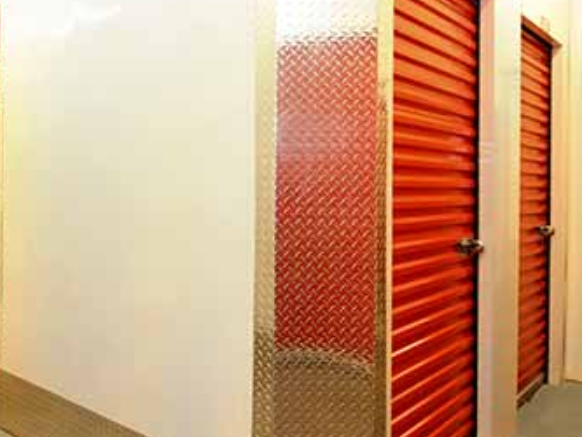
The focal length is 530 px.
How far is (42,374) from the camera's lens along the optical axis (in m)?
2.74

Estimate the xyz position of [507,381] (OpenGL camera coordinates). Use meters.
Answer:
(1.23, -0.96, -3.42)

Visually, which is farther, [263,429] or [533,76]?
[533,76]

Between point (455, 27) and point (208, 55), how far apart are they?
5.01 feet

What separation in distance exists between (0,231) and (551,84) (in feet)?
13.7

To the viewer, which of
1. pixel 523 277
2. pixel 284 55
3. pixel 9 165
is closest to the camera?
pixel 284 55

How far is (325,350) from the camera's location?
2005 mm

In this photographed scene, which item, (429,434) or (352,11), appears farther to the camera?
(429,434)

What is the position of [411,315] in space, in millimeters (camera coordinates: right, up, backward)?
(529, -450, -2607)

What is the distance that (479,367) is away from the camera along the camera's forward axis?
3.26 metres

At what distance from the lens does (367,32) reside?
2.02 metres

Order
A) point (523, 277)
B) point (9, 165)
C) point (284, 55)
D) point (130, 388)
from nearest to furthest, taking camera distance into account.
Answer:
point (284, 55), point (130, 388), point (9, 165), point (523, 277)

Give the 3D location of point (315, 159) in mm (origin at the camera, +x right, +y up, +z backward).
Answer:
(73, 212, -1996)

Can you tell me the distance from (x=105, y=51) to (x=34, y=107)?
2.22ft

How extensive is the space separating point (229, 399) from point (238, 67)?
130cm

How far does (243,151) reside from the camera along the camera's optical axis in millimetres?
2048

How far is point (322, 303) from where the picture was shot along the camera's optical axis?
78.9 inches

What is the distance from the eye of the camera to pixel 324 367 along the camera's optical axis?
200 cm

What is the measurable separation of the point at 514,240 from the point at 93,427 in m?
2.64

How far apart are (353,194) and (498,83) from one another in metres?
1.73

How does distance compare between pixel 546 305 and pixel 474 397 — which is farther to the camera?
pixel 546 305

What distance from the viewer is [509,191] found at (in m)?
3.42

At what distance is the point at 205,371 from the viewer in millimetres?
2147
